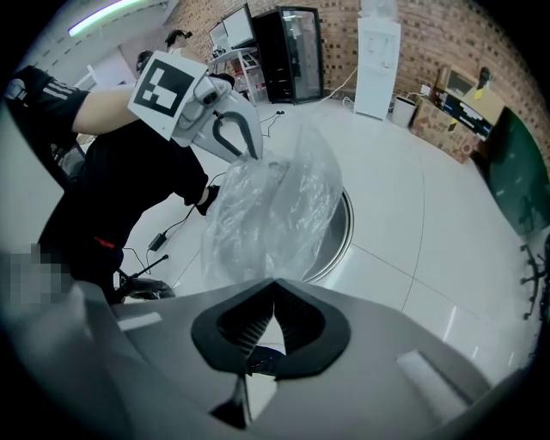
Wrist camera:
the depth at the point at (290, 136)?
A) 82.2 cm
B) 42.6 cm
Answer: A
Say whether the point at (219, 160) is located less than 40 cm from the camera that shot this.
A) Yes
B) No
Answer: B
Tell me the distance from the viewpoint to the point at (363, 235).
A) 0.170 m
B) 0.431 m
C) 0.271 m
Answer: B
